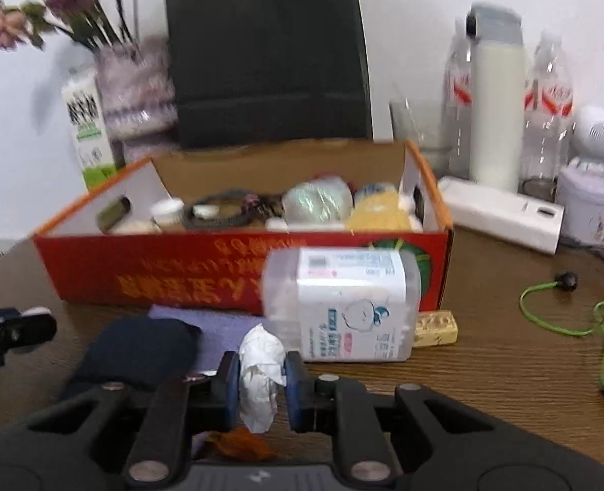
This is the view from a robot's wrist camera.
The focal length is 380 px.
the purple cloth near (210, 323) → the crumpled white tissue near (258, 375) length: 14.6 cm
the dark pouch near (139, 350) → the brown table near (489, 377) length: 21.2 cm
the black paper bag near (265, 51) → the red cardboard box near (158, 271) length: 31.8 cm
the surface at (131, 184) → the surface at (198, 317) length: 23.8 cm
the surface at (299, 407) → the surface at (547, 64) length: 55.6 cm
the surface at (95, 65) → the surface at (213, 328) length: 53.3 cm
farther one between the black paper bag near (265, 51) and the brown table near (489, 377): the black paper bag
depth excess of the purple cloth near (210, 323) over the dark pouch near (139, 350): 5.9 cm
